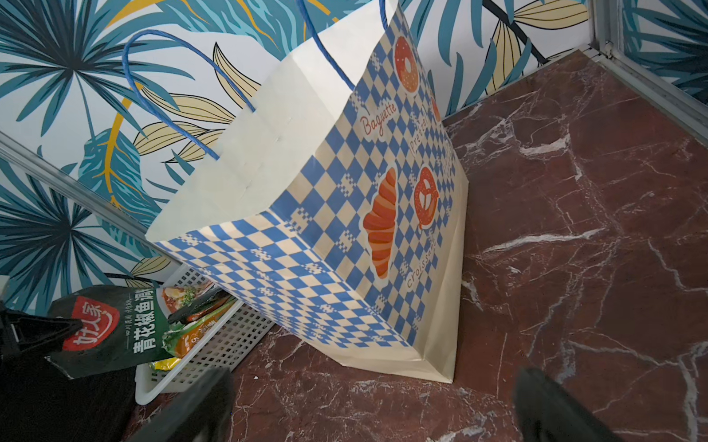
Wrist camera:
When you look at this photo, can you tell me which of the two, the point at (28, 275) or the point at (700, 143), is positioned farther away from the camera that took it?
The point at (28, 275)
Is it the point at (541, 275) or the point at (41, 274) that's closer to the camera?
The point at (541, 275)
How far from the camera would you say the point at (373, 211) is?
About 20.8 cm
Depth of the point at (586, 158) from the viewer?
About 37.5 cm
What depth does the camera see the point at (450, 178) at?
About 33.5 cm
